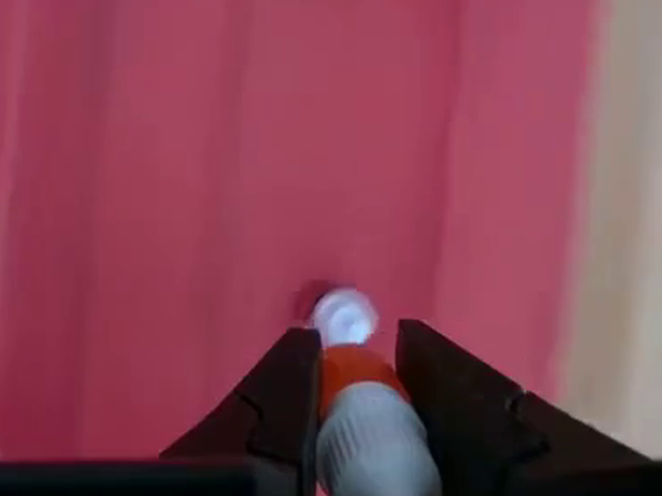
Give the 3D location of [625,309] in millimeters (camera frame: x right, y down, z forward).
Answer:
(125, 26, 249)

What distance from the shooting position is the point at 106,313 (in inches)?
7.52

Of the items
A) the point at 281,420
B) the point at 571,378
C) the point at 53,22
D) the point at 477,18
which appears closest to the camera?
the point at 281,420

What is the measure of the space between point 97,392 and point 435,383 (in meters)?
0.150

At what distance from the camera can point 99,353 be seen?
0.191 m

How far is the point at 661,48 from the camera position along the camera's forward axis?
0.242 m

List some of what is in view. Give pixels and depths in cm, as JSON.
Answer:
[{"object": "small food coloring bottle", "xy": [362, 438], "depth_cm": 7.3}]

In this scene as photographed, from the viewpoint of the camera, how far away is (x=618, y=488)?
0.043 m

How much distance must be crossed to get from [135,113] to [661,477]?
183 millimetres

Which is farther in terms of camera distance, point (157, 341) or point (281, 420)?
point (157, 341)

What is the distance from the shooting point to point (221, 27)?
7.61 inches

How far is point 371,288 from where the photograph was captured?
216mm

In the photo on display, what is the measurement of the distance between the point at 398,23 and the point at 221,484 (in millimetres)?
203

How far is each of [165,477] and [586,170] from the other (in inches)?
9.35

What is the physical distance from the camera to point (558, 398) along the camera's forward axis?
0.800 ft

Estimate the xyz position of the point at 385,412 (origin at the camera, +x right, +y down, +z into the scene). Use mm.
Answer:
(7, 23, 79)

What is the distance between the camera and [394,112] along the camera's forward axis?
21.2cm

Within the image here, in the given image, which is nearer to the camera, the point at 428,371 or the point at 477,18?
the point at 428,371
